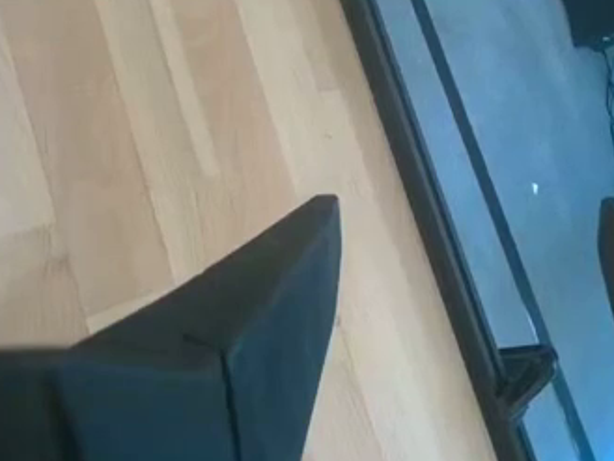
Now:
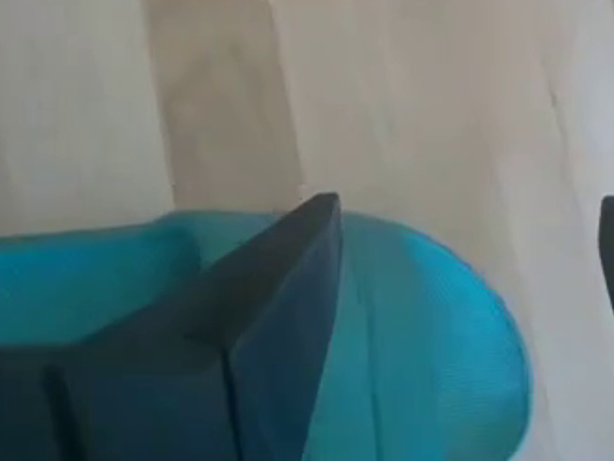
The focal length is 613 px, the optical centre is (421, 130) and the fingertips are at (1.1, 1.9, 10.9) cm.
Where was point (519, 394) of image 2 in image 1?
out of view
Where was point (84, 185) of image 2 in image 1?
out of view
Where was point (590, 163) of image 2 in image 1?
[375, 356]
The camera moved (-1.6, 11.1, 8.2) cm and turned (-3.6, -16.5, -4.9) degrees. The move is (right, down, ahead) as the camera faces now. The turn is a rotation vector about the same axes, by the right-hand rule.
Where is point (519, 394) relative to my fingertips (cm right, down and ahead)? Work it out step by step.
In image 1: out of view, so can't triangulate
Estimated depth ≈ 23.1 cm
Right of the camera = (x - centre x) · depth / focal length = (519 - 421) · 23.1 / 613 = 3.7 cm
Down from the camera = (y - centre y) · depth / focal length = (394 - 130) · 23.1 / 613 = 9.9 cm
From the fingertips = (right, down, depth) - fingertips = (3.7, 9.9, 23.1) - (1.1, 1.9, 10.9) = (2.6, 8.0, 12.2) cm
Between the fingers? no
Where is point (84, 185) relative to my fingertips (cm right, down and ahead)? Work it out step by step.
In image 1: out of view, so can't triangulate
Estimated depth ≈ 19.4 cm
Right of the camera = (x - centre x) · depth / focal length = (84 - 421) · 19.4 / 613 = -10.7 cm
Down from the camera = (y - centre y) · depth / focal length = (185 - 130) · 19.4 / 613 = 1.7 cm
From the fingertips = (right, down, depth) - fingertips = (-10.7, 1.7, 19.4) - (1.1, 1.9, 10.9) = (-11.8, -0.2, 8.5) cm
Between the fingers? no
